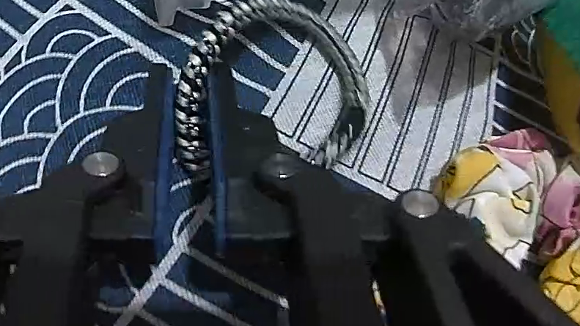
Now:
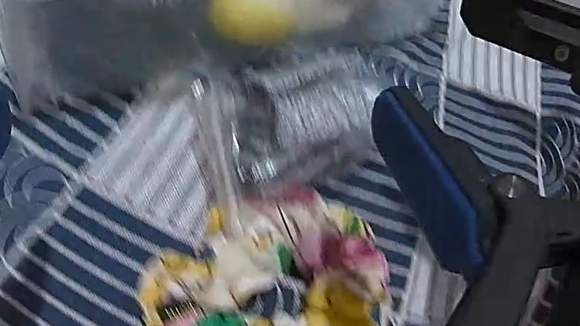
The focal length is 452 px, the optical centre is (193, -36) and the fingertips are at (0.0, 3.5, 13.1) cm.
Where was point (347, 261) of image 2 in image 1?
out of view
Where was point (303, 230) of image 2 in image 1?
[554, 183]
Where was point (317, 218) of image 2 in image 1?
[565, 167]
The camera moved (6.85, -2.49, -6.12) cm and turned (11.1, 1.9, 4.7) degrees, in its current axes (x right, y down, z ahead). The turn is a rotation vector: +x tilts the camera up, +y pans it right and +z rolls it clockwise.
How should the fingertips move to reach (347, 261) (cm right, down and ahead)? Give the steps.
Match in image 1: out of view, so can't triangulate
Depth by eye ≈ 12.8 cm
Right of the camera ≈ 5.5 cm
Down from the camera ≈ 10.5 cm
From the fingertips = (right, down, depth) - fingertips = (5.5, 10.5, 12.8) - (0.0, 3.5, 13.1) = (5.5, 7.0, -0.3) cm
Is that point where the fingertips would close? no
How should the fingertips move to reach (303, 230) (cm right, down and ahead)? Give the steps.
Match in image 1: (554, 183)
Lens distortion: too large to triangulate
Depth by eye ≈ 14.0 cm
Right of the camera ≈ 4.0 cm
Down from the camera ≈ 9.7 cm
From the fingertips = (right, down, depth) - fingertips = (4.0, 9.7, 14.0) - (0.0, 3.5, 13.1) = (4.0, 6.2, 0.9) cm
Is that point where the fingertips would close? no
